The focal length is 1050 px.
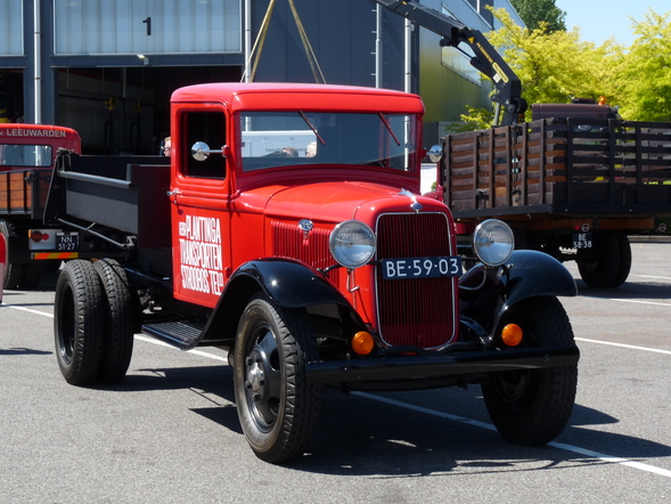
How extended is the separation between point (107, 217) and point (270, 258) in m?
2.60

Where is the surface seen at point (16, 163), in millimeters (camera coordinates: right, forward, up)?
(-5304, 17496, 1468)

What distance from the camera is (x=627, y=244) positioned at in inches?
599

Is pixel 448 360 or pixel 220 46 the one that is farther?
pixel 220 46

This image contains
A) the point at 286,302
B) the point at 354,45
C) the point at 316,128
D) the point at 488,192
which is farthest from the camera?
the point at 354,45

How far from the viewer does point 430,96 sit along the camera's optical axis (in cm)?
3528

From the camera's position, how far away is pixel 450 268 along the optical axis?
584 cm

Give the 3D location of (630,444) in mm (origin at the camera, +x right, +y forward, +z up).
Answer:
(1680, 5977, -1093)

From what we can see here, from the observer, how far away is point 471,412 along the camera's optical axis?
22.9 ft

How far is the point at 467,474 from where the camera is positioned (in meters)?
5.32

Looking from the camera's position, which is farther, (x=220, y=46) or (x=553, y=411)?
(x=220, y=46)

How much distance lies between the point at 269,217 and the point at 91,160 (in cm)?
326

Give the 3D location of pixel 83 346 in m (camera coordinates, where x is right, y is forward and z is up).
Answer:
(-1.80, 7.53, -0.67)

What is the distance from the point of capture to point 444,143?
1652 centimetres

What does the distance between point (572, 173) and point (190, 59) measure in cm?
2195

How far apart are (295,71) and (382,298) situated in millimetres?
27554

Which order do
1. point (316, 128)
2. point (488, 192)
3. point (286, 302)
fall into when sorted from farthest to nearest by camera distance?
point (488, 192) > point (316, 128) > point (286, 302)

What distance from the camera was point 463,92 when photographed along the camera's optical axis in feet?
142

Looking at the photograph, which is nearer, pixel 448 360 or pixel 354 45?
pixel 448 360

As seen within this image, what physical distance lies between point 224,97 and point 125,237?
84.8 inches

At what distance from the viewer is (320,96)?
6989 millimetres

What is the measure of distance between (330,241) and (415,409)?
1.93 m

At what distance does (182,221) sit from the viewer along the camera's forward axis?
7.40 m
